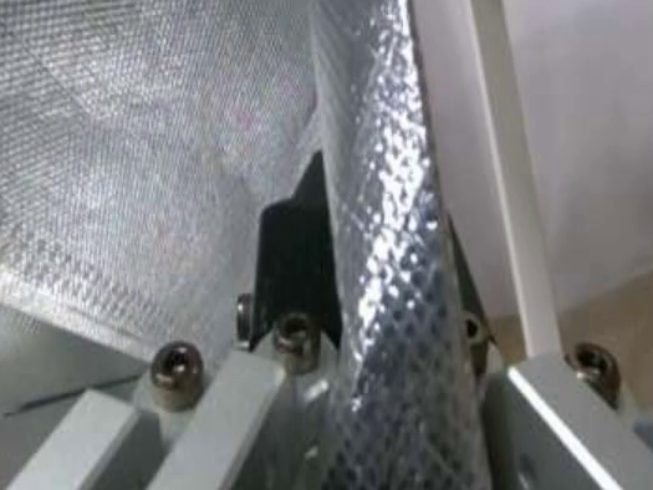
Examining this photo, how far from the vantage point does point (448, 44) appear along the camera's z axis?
1345 millimetres

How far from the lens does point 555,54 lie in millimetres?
1357

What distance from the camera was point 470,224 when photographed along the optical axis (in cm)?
145.8

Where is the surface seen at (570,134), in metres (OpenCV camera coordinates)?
(0.553, -0.189, 1.384)

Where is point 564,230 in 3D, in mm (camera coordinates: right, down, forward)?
(545, -27, 1416)

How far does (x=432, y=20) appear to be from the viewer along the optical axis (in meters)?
1.332

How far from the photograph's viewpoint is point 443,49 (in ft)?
4.426

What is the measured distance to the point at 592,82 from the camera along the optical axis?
1371 millimetres

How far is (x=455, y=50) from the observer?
1.345m

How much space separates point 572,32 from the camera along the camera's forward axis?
4.424ft

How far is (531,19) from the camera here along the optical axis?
1339 millimetres
